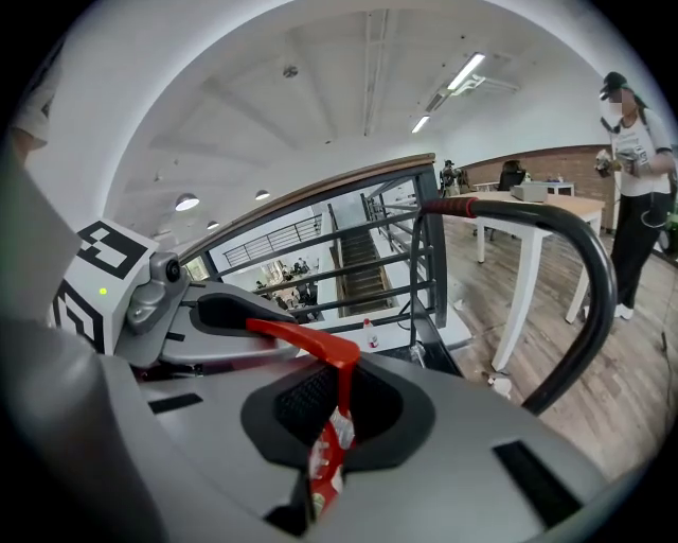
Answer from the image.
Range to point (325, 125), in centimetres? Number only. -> 401.6
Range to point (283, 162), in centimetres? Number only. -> 509.7
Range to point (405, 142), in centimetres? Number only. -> 468.5
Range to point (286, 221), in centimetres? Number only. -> 652.6
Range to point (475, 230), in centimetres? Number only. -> 220.3
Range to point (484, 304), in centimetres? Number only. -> 95.1
